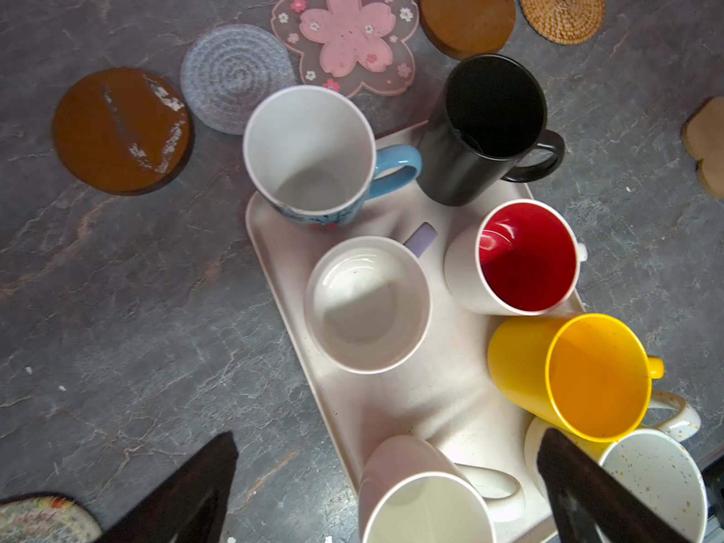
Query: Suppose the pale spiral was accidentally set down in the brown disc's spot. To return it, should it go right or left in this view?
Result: Right
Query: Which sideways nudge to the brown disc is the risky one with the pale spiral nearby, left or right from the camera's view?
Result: Right
